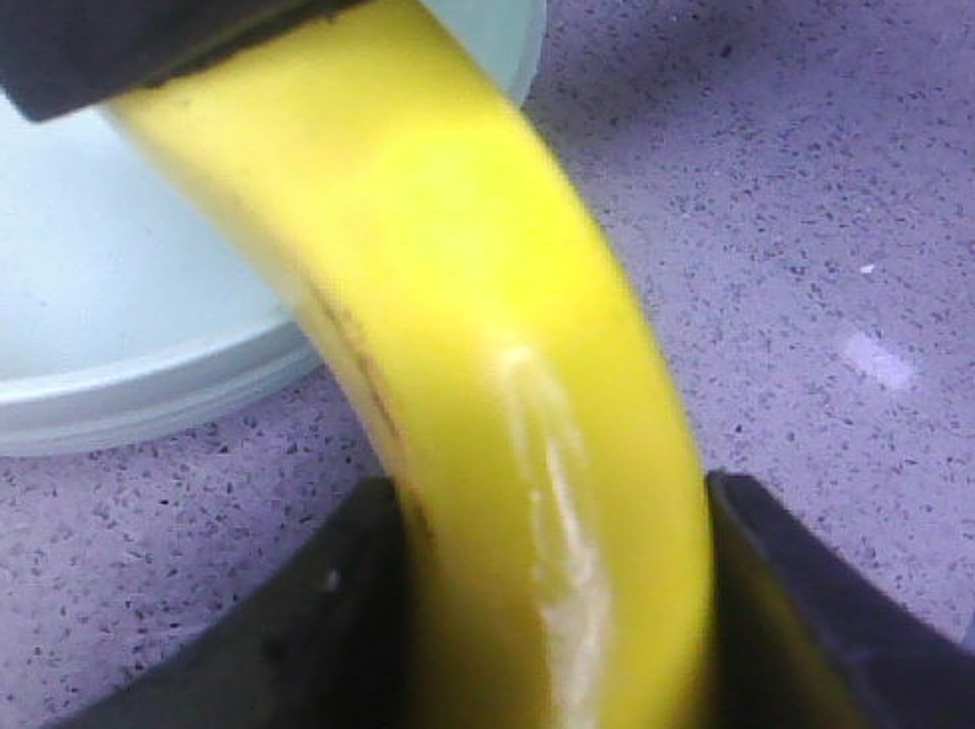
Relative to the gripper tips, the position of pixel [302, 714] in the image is lower.
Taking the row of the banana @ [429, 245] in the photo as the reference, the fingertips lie below it.
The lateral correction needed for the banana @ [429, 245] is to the left.
